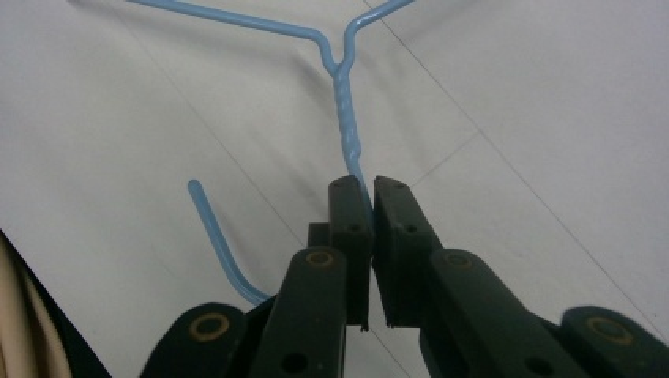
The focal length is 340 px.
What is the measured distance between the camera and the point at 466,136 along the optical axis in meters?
0.150

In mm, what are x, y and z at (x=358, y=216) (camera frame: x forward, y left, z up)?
(84, -6, -7)

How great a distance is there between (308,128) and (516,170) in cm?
9.3

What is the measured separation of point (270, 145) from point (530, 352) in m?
0.129

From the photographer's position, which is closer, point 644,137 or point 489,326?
point 489,326

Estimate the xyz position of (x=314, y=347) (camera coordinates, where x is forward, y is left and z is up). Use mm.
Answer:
(49, 3, -23)

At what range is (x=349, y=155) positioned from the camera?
0.498 feet

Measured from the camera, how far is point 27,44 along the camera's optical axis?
164mm

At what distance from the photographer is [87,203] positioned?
16.1 cm

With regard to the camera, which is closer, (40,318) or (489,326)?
(489,326)

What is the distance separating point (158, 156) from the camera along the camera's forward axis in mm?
159

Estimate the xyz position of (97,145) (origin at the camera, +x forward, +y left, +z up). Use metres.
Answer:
(0.161, 0.112, 0.020)

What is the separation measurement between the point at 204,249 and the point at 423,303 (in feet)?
0.370

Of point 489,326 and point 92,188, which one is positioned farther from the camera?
point 92,188

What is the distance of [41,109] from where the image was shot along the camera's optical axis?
16.3cm

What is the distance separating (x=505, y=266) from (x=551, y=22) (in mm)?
108

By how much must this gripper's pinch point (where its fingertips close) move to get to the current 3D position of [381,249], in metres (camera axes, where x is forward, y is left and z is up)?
(-0.026, -0.003, -0.009)

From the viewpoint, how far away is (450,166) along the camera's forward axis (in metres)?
0.150

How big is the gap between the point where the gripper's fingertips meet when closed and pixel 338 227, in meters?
0.034

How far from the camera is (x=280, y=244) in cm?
15.4

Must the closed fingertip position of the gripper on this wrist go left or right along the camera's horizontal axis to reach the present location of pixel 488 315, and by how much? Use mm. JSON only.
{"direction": "right", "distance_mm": 16}

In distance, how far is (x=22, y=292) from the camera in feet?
0.539

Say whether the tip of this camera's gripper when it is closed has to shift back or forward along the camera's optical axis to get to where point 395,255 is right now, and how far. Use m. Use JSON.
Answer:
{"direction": "back", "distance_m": 0.037}

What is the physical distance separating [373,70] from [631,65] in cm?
11.0
